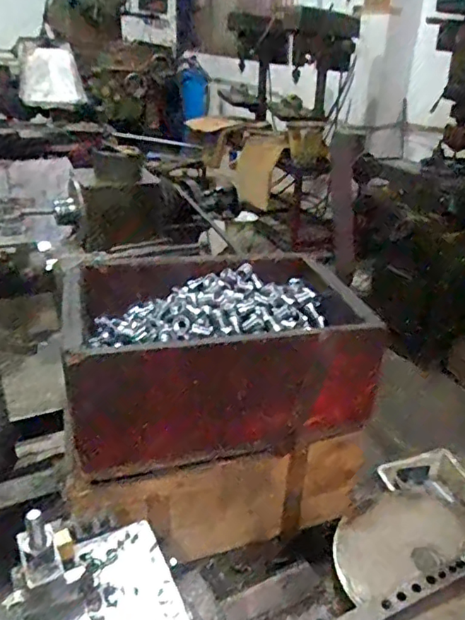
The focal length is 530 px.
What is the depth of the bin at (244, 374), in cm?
67.2
